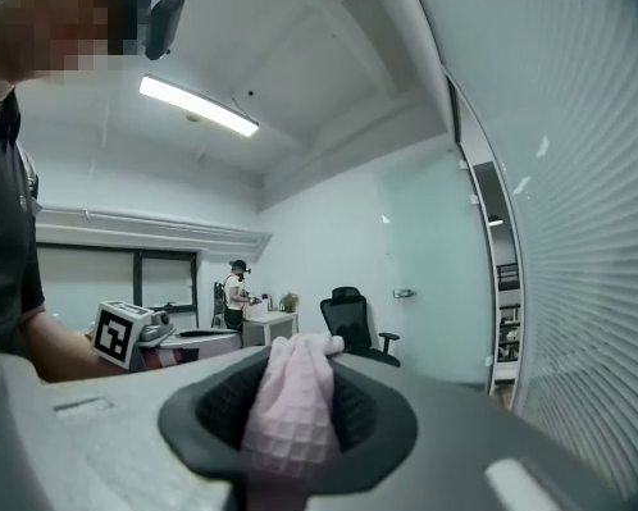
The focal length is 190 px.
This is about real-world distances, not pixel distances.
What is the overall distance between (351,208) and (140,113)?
3.08m

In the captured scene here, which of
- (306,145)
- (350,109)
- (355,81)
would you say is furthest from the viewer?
(306,145)

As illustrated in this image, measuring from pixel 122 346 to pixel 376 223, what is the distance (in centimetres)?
219.1

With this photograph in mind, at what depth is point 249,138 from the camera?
261.2 centimetres

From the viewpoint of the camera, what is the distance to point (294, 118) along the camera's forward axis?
7.959 feet

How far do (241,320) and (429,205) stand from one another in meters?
2.64

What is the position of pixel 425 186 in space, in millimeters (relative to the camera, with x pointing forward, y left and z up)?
(1771, -1072, 676)

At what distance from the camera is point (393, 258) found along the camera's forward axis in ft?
6.48

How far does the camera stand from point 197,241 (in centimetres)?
261.4

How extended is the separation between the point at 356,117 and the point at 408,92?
28.42 inches

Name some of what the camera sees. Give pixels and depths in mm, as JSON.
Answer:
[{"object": "person", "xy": [236, 290], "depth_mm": 2412}]

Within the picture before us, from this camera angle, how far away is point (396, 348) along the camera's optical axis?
189.6cm

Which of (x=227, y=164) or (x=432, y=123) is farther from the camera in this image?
(x=227, y=164)

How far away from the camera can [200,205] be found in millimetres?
2662

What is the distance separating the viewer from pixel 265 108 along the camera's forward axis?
2140 millimetres

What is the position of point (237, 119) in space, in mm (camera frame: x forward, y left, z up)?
(1592, 782, 1378)

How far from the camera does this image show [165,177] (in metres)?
2.24

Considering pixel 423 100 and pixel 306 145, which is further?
pixel 306 145
